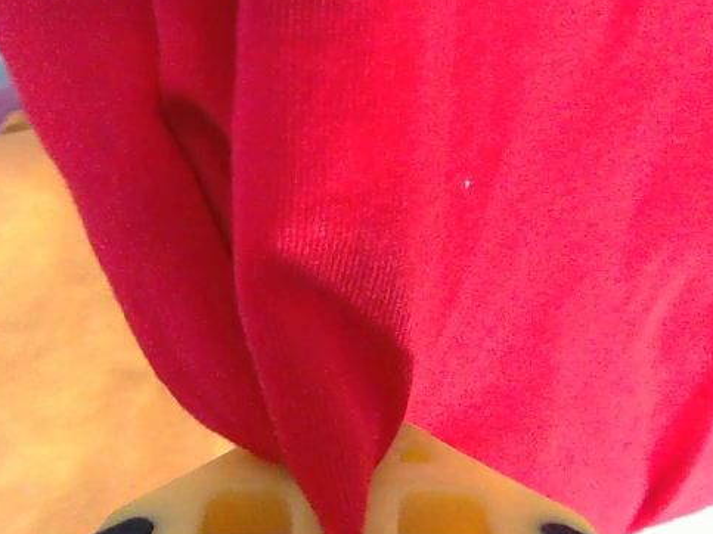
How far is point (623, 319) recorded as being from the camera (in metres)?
0.219

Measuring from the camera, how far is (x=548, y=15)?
0.185 meters

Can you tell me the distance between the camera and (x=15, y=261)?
0.236 metres

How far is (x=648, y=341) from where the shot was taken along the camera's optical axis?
0.734 feet

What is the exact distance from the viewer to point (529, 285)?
20.3 cm

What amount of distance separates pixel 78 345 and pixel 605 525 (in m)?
0.226

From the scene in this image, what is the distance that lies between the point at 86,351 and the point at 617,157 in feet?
0.737

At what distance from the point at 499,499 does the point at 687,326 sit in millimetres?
192

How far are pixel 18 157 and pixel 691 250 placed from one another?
0.862 ft

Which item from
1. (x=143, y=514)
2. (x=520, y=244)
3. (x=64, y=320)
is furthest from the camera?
(x=64, y=320)

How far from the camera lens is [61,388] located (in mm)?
247

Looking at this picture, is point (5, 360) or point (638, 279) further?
point (5, 360)

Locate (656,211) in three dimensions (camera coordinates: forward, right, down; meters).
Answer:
(0.216, 0.110, -0.021)

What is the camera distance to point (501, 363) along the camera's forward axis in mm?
204

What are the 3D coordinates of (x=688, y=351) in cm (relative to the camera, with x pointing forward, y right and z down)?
(22.9, 12.8, 3.3)

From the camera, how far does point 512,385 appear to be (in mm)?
207

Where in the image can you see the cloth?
(484,183)
